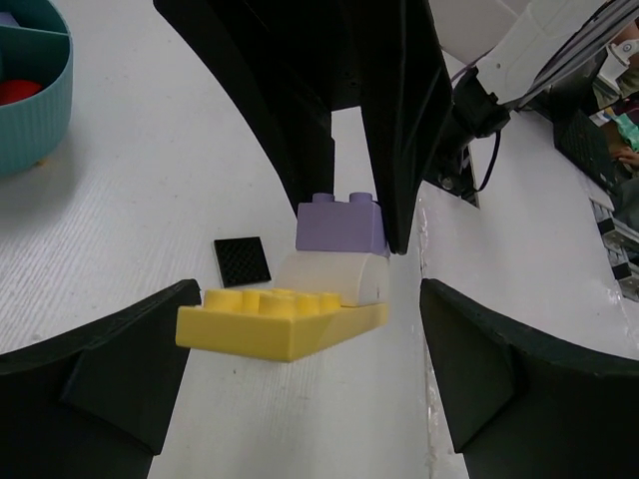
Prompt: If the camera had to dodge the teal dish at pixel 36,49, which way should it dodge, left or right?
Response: Right

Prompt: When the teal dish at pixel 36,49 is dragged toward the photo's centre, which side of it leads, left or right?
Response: Right

